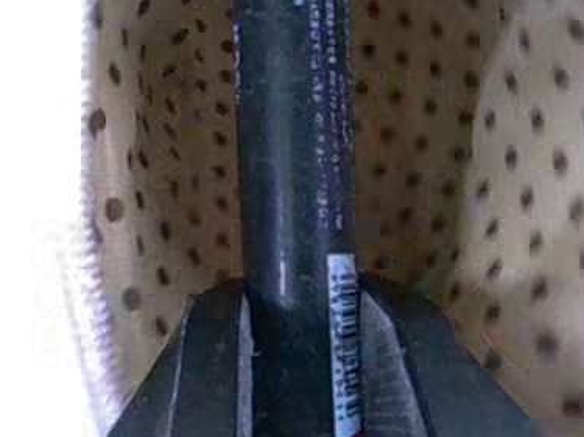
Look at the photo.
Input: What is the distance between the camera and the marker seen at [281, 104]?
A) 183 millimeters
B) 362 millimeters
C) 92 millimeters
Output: C)
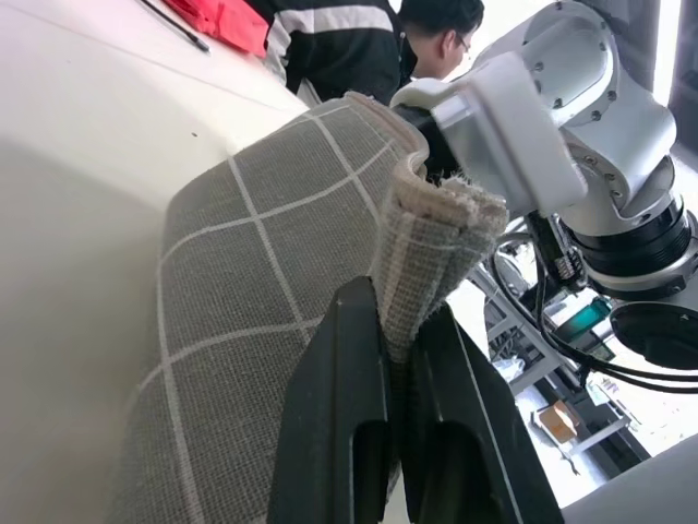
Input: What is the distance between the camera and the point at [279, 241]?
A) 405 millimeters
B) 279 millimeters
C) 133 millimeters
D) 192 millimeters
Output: C)
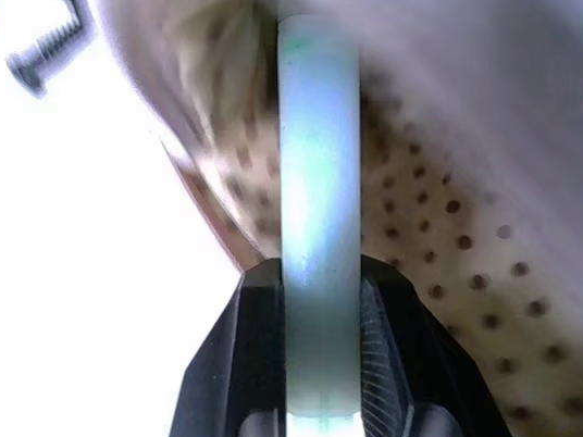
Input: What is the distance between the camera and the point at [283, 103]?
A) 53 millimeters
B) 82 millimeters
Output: B)
